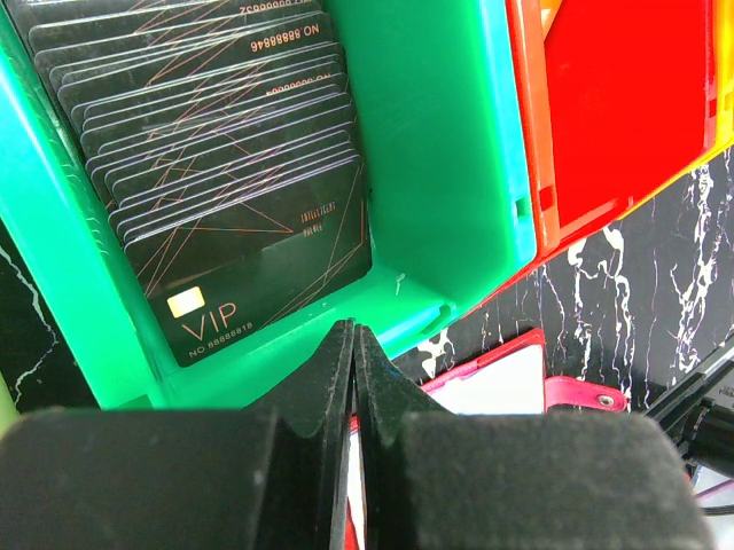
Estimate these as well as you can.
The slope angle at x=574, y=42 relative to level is 86 deg.
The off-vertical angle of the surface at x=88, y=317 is 86 deg.
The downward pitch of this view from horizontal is 55 deg.
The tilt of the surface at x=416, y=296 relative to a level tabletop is 80 deg.
